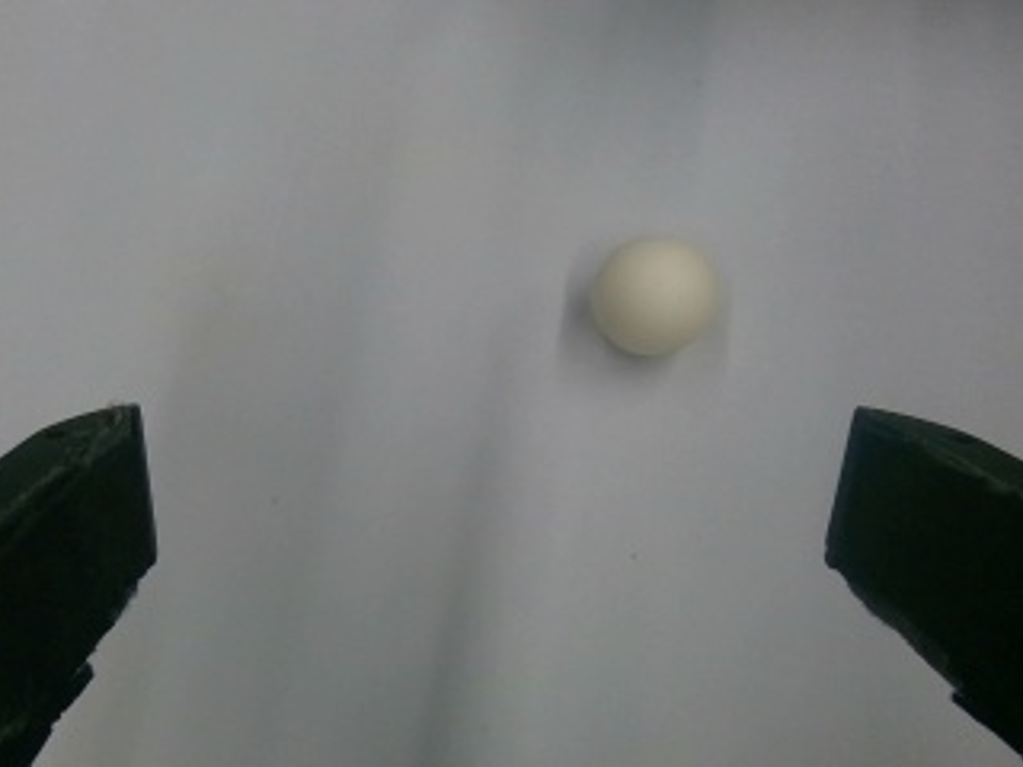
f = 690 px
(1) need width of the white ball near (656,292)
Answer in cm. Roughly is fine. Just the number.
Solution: 4
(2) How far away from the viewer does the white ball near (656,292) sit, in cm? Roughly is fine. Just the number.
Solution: 21
